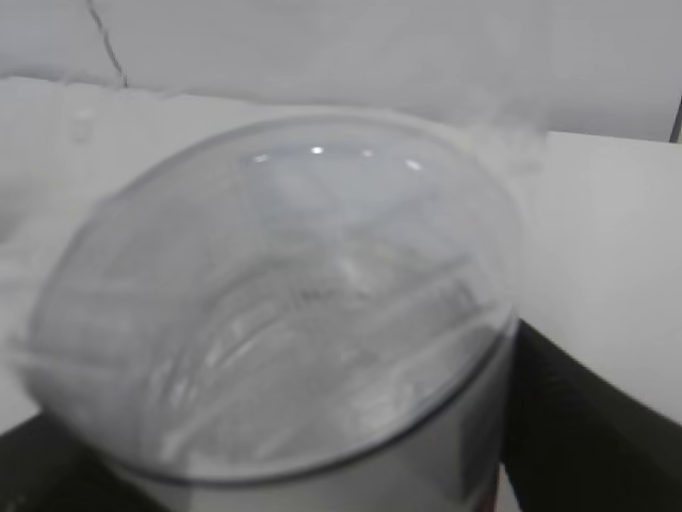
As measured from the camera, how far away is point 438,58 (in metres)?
0.33

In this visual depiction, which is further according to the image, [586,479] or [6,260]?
[6,260]

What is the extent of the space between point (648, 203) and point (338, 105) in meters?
0.22

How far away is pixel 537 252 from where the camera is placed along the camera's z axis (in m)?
0.24

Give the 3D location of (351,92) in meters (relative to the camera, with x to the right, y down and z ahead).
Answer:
(0.005, -0.104, 0.378)

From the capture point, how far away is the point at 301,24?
357mm

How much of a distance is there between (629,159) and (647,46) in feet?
0.20

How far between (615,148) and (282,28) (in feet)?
0.75

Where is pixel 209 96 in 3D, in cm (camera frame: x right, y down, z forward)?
(-11.2, -11.6, 43.6)

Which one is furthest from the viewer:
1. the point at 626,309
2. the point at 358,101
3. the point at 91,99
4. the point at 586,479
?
the point at 91,99

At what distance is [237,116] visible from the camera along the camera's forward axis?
1.299 ft

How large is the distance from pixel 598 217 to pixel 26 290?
294 millimetres

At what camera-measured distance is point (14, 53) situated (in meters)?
0.52

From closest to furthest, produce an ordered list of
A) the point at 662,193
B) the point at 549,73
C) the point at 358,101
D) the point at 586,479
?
the point at 586,479
the point at 662,193
the point at 549,73
the point at 358,101

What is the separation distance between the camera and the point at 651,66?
283 millimetres

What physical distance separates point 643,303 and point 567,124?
0.15 meters

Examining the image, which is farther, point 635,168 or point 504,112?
point 504,112

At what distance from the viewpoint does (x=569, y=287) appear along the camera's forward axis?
0.22 m

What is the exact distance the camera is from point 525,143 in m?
0.31

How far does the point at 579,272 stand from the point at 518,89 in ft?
0.47

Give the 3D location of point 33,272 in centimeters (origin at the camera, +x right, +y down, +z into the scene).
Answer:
(-17.1, 2.0, 29.1)

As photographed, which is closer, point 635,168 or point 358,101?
point 635,168

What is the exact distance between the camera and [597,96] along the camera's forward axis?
1.004ft
